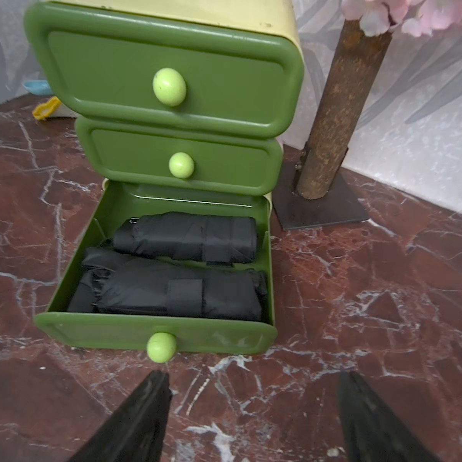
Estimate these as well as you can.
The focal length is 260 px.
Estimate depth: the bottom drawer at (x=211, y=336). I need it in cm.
22.5 cm
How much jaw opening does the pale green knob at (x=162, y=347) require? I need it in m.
0.025 m
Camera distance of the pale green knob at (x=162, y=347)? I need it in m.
0.216 m
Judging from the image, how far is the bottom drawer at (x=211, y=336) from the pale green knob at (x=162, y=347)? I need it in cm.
4.1 cm
